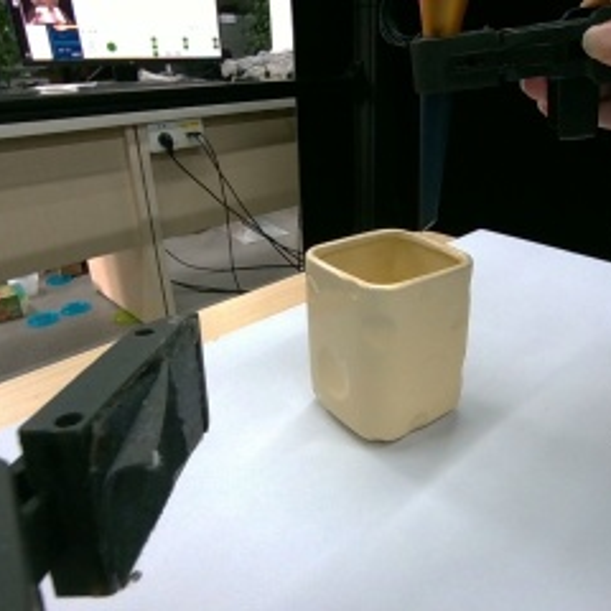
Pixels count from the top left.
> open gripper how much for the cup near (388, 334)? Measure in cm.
9.7 centimeters
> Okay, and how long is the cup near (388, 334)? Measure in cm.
13.9 centimeters
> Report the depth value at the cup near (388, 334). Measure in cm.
30.5 centimeters
